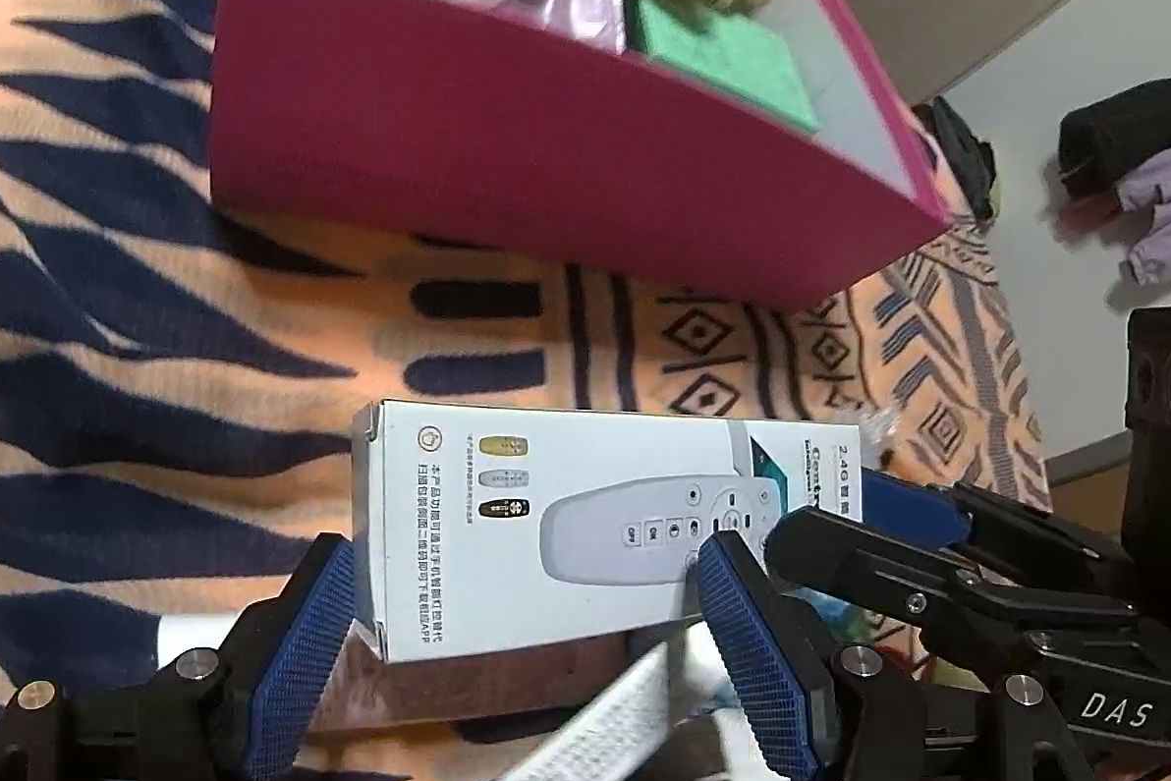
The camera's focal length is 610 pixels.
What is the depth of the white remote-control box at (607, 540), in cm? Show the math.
Physical size ~ 4.3 cm
Edge pixels: (607, 414), (607, 633)
Apparent size = 633 - 414 = 219 px
Distance from the camera = focal length * physical size / apparent size = 610 * 4.3 / 219 = 12.0 cm
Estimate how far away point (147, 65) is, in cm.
18.9
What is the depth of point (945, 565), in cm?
10.7
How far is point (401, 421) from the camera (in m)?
0.098
